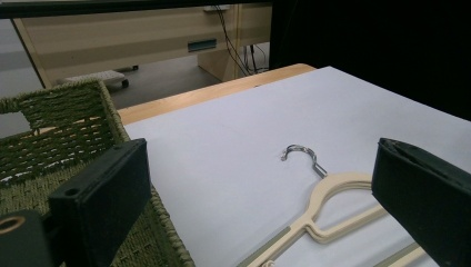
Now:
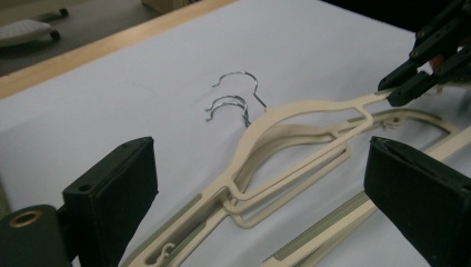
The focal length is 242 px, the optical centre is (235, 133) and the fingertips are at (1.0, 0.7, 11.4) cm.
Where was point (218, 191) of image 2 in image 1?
[302, 226]
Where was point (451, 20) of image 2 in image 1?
out of view
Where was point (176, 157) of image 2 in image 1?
[261, 186]
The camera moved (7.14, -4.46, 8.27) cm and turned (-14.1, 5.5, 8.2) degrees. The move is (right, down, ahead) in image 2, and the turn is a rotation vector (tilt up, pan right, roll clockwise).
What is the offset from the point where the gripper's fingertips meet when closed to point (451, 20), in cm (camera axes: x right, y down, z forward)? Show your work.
Same point in image 1: out of view, so can't triangulate
Depth by eye ≈ 23.5 cm
Right of the camera ≈ 21.1 cm
Down from the camera ≈ -11.1 cm
From the fingertips = (right, down, depth) − fingertips = (21.1, -11.1, 23.5) − (1.0, 0.7, 11.4) = (20.1, -11.8, 12.1) cm
Would the fingertips close on that exact spot? no
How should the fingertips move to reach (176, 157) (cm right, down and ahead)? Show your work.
Same point in image 1: (261, 186)
Lens distortion: small
Corrected for the turn = (261, 186) rotated by (14.1, -5.5, -8.2) degrees = (240, 123)
Parallax in x = 240 − 176 = 64 px
Pixels from centre = 240 − 235 = 5 px
Depth = (focal length × move right − pixels from centre × move ahead) / parallax = (242 × 7.14 − 5 × 8.27) / 64 = (1727.88 − 41.35) / 64 = 1686.53 / 64 = 26.4 cm
Right of the camera = (x − centre x) × depth / focal length = (176 − 235) × 26.4 / 242 = -6.4 cm
Down from the camera = (y − centre y) × depth / focal length = (157 − 133) × 26.4 / 242 = 2.6 cm
From the fingertips = (right, down, depth) − fingertips = (-6.4, 2.6, 26.4) − (1.0, 0.7, 11.4) = (-7.4, 1.9, 15.0) cm
Would the fingertips close on that exact spot? no
